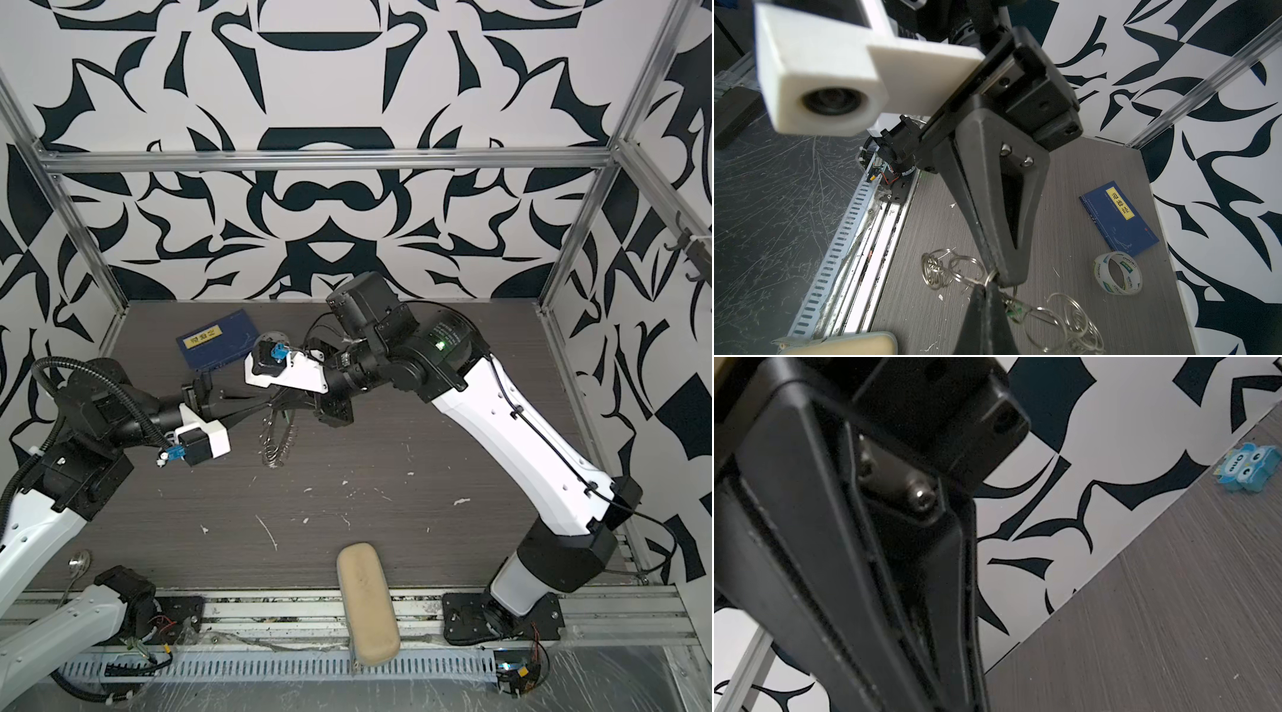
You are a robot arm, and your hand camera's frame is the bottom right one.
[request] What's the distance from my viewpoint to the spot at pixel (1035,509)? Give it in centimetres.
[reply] 82.2 centimetres
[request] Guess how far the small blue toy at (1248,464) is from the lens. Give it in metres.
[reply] 0.630 metres
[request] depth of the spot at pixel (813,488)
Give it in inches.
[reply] 3.5 inches
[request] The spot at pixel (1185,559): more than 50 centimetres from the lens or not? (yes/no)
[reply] yes
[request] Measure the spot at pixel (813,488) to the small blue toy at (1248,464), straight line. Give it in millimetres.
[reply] 636 millimetres
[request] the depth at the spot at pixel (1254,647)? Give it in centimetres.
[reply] 50.4 centimetres
